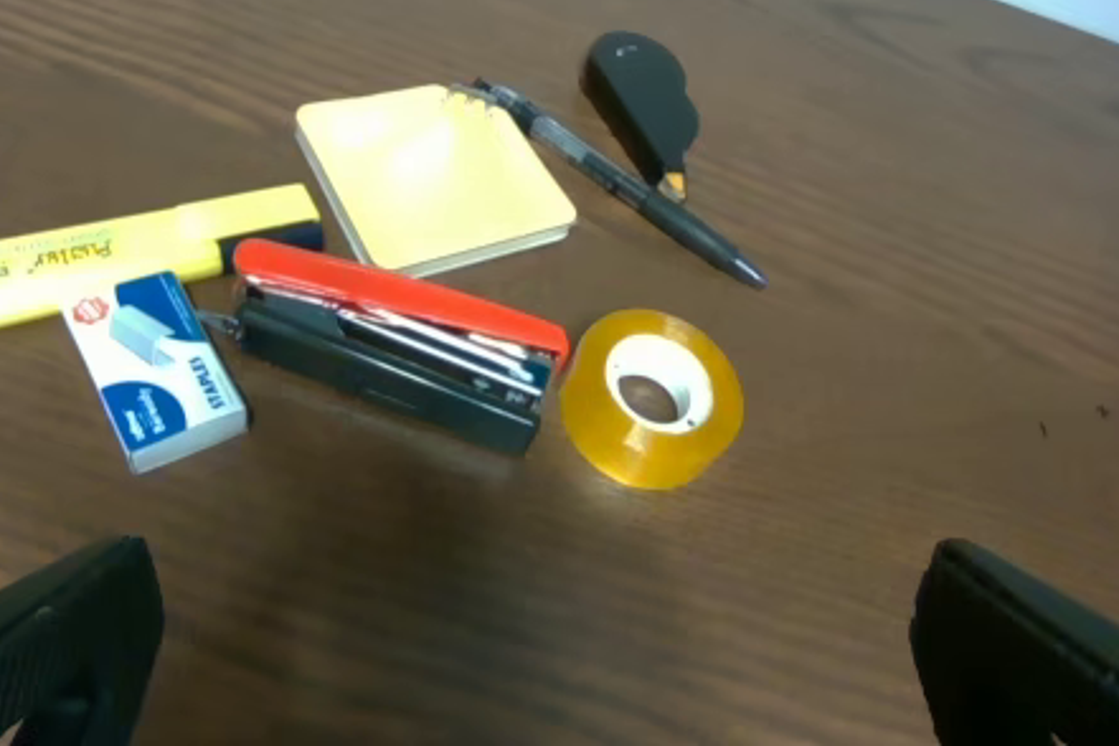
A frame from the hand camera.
Input: If a robot asked for the item further right, in the camera's view, chose wrongly, which did it take, the tape roll located at (640,343) or the yellow spiral-bound notebook located at (442,191)?
Output: the yellow spiral-bound notebook
Input: Approaching the tape roll located at (640,343) to sweep it apart from the yellow spiral-bound notebook located at (442,191): come at it from the left or right, in camera terms?
Output: left
Input: Measuring horizontal pixel position from the image's left edge, is the red-and-black stapler located at (450,356) nearer to that edge than the pen located at (673,222)?
Output: yes
Input: If some code reports x(the red-and-black stapler located at (450,356)) < x(the pen located at (673,222)) for this photo, which way across the image, left or right, does its x-axis run?
Output: right
